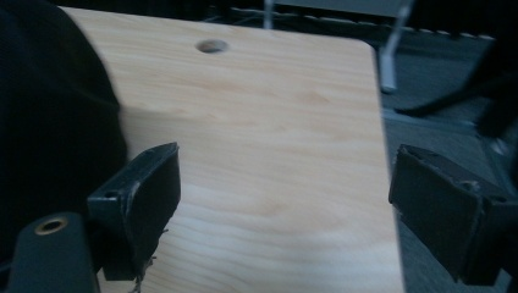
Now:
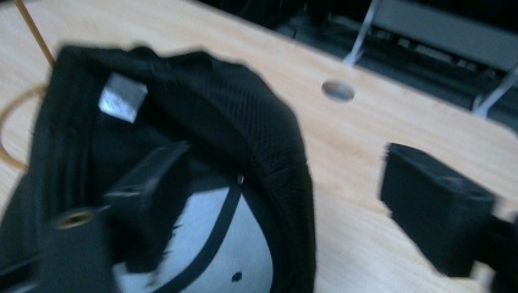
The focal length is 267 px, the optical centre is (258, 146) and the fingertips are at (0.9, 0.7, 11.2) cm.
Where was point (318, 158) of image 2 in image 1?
[192, 99]
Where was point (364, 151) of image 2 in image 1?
[238, 85]
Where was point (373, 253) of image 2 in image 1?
[245, 156]
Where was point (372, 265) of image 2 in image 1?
[244, 165]
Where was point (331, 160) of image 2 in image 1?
[205, 98]
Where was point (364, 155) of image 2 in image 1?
[238, 88]
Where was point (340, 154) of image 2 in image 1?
[213, 92]
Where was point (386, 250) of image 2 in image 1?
[257, 150]
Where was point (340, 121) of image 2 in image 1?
[213, 68]
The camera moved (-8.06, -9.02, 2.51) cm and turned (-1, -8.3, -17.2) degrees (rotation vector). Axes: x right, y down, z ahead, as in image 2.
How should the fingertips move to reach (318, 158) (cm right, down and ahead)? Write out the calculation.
Match in image 1: (192, 99)
Lens distortion: small
Corrected for the turn = (192, 99) rotated by (1, 8.3, 17.2) degrees = (248, 84)
Shift in y = 84 − 158 = -74 px
Pixels from centre = 84 − 146 = -62 px
Depth = (focal length × move down − pixels from centre × move ahead) / shift = (267 × (-9.02) − (-62) × 2.51) / (-74) = (-2408.34 − (-155.62)) / (-74) = -2252.72 / (-74) = 30.4 cm
Right of the camera = (x − centre x) × depth / focal length = (318 − 258) × 30.4 / 267 = 6.8 cm
Down from the camera = (y − centre y) × depth / focal length = (158 − 146) × 30.4 / 267 = 1.4 cm
From the fingertips = (right, down, depth) − fingertips = (6.8, 1.4, 30.4) − (0.9, 0.7, 11.2) = (5.9, 0.7, 19.2) cm
Between the fingers? no
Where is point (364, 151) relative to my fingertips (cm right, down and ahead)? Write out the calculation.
Match in image 1: (238, 85)
Lens distortion: small
Corrected for the turn = (238, 85) rotated by (1, 8.3, 17.2) degrees = (296, 82)
Shift in y = 82 − 151 = -69 px
Pixels from centre = 82 − 146 = -64 px
Depth = (focal length × move down − pixels from centre × move ahead) / shift = (267 × (-9.02) − (-64) × 2.51) / (-69) = (-2408.34 − (-160.64)) / (-69) = -2247.7 / (-69) = 32.6 cm
Right of the camera ≈ 13.1 cm
Down from the camera ≈ 0.7 cm
From the fingertips = (right, down, depth) − fingertips = (13.1, 0.7, 32.6) − (0.9, 0.7, 11.2) = (12.2, 0.0, 21.4) cm
Between the fingers? no
